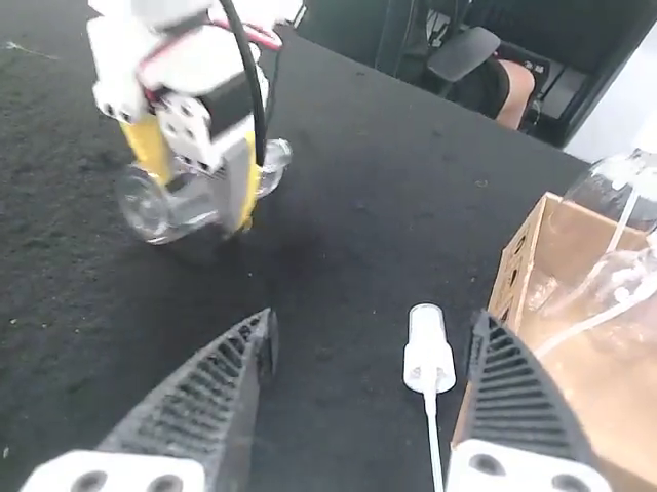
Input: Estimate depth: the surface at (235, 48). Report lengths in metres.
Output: Looks like 0.174m.
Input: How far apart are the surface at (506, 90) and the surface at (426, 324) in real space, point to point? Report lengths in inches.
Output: My estimate is 27.8in.
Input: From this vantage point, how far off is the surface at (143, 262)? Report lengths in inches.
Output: Roughly 9.1in from the viewpoint.
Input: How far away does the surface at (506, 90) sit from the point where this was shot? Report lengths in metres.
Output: I'd estimate 0.802m.
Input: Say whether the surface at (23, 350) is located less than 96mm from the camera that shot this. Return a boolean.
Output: False
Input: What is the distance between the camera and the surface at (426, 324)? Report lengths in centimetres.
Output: Its depth is about 22.1cm.
